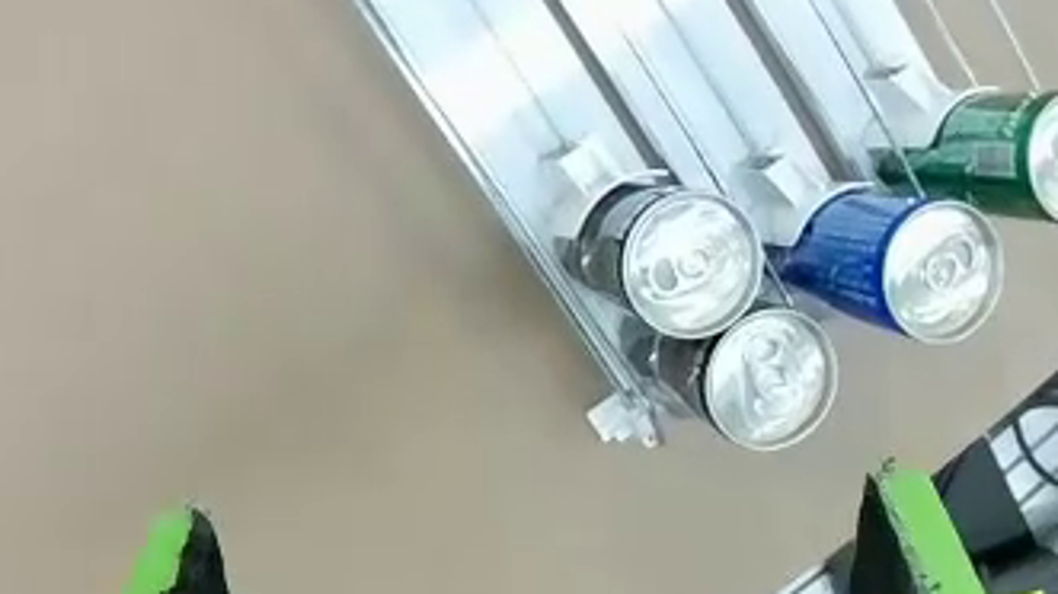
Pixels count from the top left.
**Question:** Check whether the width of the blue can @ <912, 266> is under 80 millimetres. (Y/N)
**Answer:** Y

